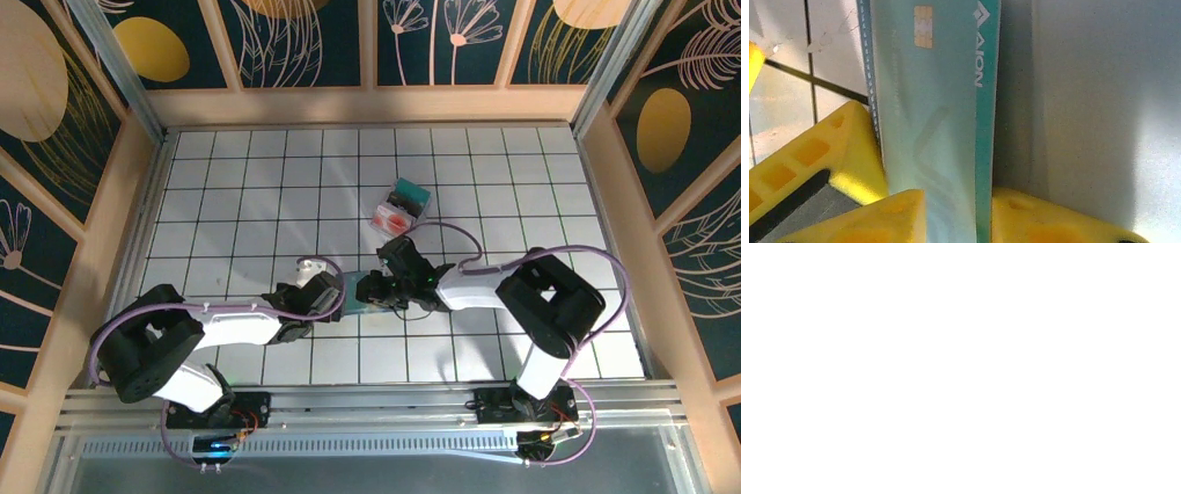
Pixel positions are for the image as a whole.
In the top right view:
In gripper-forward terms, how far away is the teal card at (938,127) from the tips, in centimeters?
roughly 0.7 centimeters
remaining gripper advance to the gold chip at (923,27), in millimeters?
roughly 15 millimeters
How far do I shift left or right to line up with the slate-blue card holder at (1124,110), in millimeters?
right by 33 millimeters
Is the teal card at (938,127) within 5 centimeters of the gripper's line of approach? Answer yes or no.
yes
